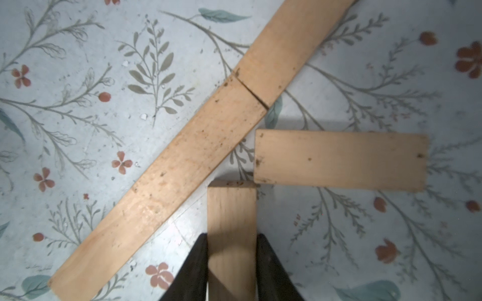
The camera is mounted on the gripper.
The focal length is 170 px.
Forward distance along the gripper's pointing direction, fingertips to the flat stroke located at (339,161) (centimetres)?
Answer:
About 0.6 centimetres.
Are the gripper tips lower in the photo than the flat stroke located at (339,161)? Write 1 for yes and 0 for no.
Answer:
1.
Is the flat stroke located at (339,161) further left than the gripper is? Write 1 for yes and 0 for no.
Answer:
0
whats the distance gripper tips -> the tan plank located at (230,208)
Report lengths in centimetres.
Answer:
About 2.6 centimetres.
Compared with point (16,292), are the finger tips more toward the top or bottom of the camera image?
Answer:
Top.
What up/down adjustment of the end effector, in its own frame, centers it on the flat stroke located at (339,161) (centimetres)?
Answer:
4.7 centimetres up.
